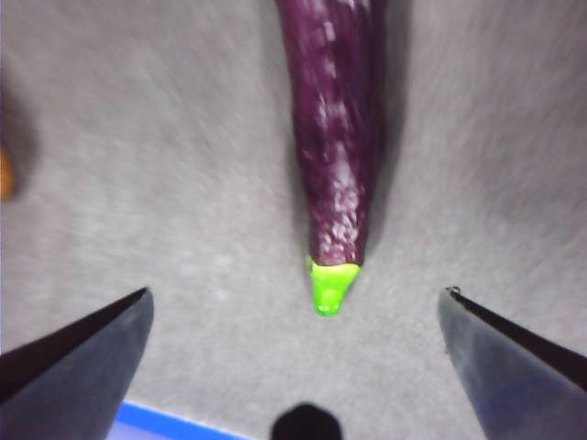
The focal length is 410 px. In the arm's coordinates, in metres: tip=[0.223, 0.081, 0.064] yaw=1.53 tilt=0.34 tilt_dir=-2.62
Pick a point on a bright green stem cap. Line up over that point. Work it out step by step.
Bright green stem cap: pixel (331, 280)
Spot straight below the gripper: (315, 275)
Error right in the picture ≈ 0.006 m
Error up in the picture ≈ -0.002 m
Picture right, in the arm's axes = (cos(yaw), sin(yaw)) = (cos(1.53), sin(1.53)) = (0.041, 0.999)
Picture up, in the arm's axes = (-sin(yaw), cos(yaw)) = (-0.999, 0.041)
Move = error right × picture right + error up × picture up = 0.006 × (0.041, 0.999) + (-0.002) × (-0.999, 0.041) = (0.002, 0.006) m
Goal = tip + move = (0.223, 0.081) + (0.002, 0.006) = (0.225, 0.087) m
Distance to move = √(0.002² + 0.006²) = 0.006 m
Lined up before moving (within 0.02 m)? 0.006 < 0.02, so yes
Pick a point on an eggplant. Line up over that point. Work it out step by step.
Eggplant: pixel (333, 37)
Spot straight below the gripper: (315, 275)
Error right in the picture ≈ 0.006 m
Error up in the picture ≈ 0.087 m
Picture right, in the arm's axes = (cos(yaw), sin(yaw)) = (cos(1.53), sin(1.53)) = (0.041, 0.999)
Picture up, in the arm's axes = (-sin(yaw), cos(yaw)) = (-0.999, 0.041)
Move = error right × picture right + error up × picture up = 0.006 × (0.041, 0.999) + 0.087 × (-0.999, 0.041) = (-0.087, 0.010) m
Goal = tip + move = (0.223, 0.081) + (-0.087, 0.010) = (0.136, 0.091) m
Distance to move = √((-0.087)² + 0.010²) = 0.088 m
Lined up before moving (within 0.02 m)? 0.088 ≥ 0.02, so no
